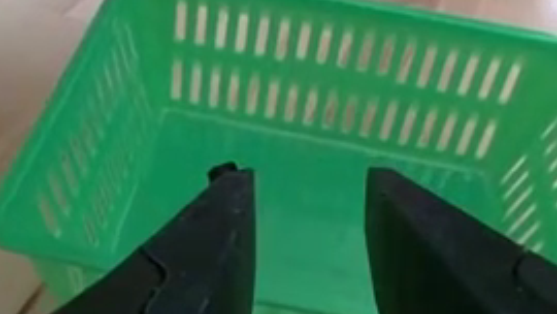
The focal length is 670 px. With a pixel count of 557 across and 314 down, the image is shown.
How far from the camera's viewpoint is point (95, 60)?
0.636ft

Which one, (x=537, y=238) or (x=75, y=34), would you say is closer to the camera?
(x=537, y=238)

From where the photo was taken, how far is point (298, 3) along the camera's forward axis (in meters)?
0.22

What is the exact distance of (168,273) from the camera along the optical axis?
0.233ft

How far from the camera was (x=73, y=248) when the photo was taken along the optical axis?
15.6 cm

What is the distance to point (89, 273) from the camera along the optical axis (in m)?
0.16

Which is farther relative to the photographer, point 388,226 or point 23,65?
point 23,65

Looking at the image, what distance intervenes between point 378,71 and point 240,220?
6.01 inches

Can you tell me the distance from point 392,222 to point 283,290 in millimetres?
128

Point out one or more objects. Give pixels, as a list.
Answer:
- green mesh basket (333, 122)

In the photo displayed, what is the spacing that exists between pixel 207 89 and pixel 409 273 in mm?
167

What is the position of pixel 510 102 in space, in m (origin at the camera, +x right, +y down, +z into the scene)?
(0.079, -0.019, 0.230)

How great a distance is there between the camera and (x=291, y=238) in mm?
226

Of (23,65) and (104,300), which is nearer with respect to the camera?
(104,300)

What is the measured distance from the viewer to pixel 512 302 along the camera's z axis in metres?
0.07

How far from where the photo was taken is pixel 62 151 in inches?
7.03

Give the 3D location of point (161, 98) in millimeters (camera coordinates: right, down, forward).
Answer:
(-43, -22, 243)
